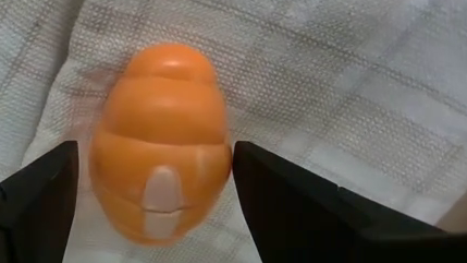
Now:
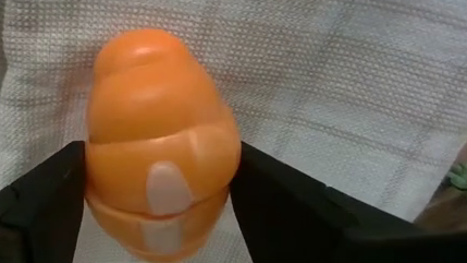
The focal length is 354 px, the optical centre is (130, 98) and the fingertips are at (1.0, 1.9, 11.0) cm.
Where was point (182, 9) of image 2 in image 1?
[231, 44]
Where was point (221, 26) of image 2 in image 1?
[260, 66]
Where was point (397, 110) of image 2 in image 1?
[393, 170]
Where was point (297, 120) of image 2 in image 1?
[305, 160]
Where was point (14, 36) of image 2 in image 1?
[83, 34]
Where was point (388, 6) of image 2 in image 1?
[403, 79]
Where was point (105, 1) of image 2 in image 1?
[168, 23]
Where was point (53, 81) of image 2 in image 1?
[105, 78]
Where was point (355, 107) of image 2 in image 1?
[357, 159]
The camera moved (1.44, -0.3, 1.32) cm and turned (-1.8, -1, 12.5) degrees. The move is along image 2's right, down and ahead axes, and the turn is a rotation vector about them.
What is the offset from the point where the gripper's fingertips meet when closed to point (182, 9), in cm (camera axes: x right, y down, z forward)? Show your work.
Same point in image 1: (231, 44)
Lens distortion: small
Corrected for the turn = (231, 44) rotated by (1.8, 1, -12.5) degrees = (223, 11)
Shift in x = 223 - 182 = 41 px
Pixels from centre = 223 - 130 = 93 px
Depth = (focal length * move right - pixels from centre * move ahead) / shift = (354 * 1.44 - 93 * 1.32) / 41 = (509.76 - 122.76) / 41 = 387 / 41 = 9.4 cm
Right of the camera = (x - centre x) * depth / focal length = (182 - 130) * 9.4 / 354 = 1.4 cm
Down from the camera = (y - centre y) * depth / focal length = (9 - 98) * 9.4 / 354 = -2.4 cm
Offset = (right, down, depth) - fingertips = (1.4, -2.4, 9.4) - (1.0, 1.9, 11.0) = (0.4, -4.3, -1.6) cm
Between the fingers? no
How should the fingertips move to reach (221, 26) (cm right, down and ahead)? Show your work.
Same point in image 1: (260, 66)
Lens distortion: small
Corrected for the turn = (260, 66) rotated by (1.8, 1, -12.5) degrees = (256, 26)
Shift in x = 256 - 221 = 35 px
Pixels from centre = 256 - 130 = 126 px
Depth = (focal length * move right - pixels from centre * move ahead) / shift = (354 * 1.44 - 126 * 1.32) / 35 = (509.76 - 166.32) / 35 = 343.44 / 35 = 9.8 cm
Right of the camera = (x - centre x) * depth / focal length = (221 - 130) * 9.8 / 354 = 2.5 cm
Down from the camera = (y - centre y) * depth / focal length = (26 - 98) * 9.8 / 354 = -2.0 cm
Offset = (right, down, depth) - fingertips = (2.5, -2.0, 9.8) - (1.0, 1.9, 11.0) = (1.5, -3.9, -1.2) cm
Between the fingers? no
